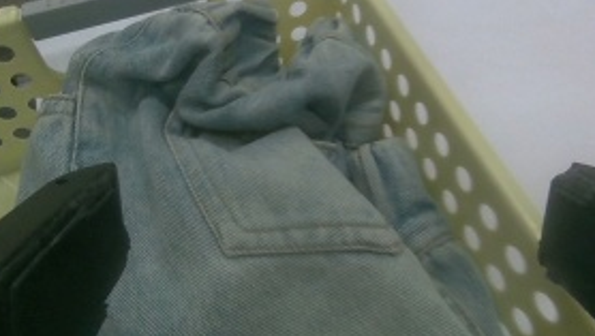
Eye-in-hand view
Distance from camera to the surface at (277, 311): does it exceed 6 cm? Return a boolean.
true
depth of the surface at (60, 150)
I'd estimate 18 cm.
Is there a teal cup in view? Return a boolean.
false
Along the viewing direction, how far away is the crumpled light-blue denim jeans at (281, 206)?
15 cm or so.
